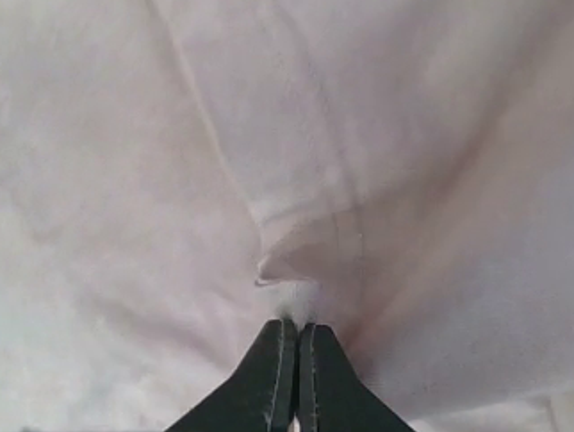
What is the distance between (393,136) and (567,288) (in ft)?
0.184

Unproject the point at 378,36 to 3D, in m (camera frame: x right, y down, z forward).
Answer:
(0.021, -0.040, 0.157)

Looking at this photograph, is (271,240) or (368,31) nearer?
(368,31)

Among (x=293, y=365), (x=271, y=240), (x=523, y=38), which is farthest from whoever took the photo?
(x=271, y=240)

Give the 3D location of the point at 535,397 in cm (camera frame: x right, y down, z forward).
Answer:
(6.9, 5.0, 18.9)

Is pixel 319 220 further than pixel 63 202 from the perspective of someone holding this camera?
No

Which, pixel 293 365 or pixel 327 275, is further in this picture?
pixel 327 275

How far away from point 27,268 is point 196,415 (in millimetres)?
131

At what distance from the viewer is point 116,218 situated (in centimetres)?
19.2

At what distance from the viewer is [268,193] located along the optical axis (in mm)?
177

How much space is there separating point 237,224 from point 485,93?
2.77 inches

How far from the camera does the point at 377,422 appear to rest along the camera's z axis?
8.8cm

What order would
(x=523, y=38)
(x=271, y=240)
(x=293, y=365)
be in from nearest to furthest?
(x=293, y=365) < (x=523, y=38) < (x=271, y=240)

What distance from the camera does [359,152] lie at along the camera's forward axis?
0.167m

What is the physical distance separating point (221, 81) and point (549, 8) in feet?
0.250

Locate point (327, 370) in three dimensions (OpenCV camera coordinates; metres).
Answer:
(0.006, 0.025, 0.110)

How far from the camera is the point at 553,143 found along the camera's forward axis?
159 mm

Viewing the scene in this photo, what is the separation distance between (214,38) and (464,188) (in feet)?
0.226

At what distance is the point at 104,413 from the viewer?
0.227 m

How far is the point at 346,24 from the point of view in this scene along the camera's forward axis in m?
0.156

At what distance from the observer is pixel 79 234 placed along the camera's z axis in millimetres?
197

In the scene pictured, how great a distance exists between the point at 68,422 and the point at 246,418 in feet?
0.537

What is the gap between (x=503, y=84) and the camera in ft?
0.525
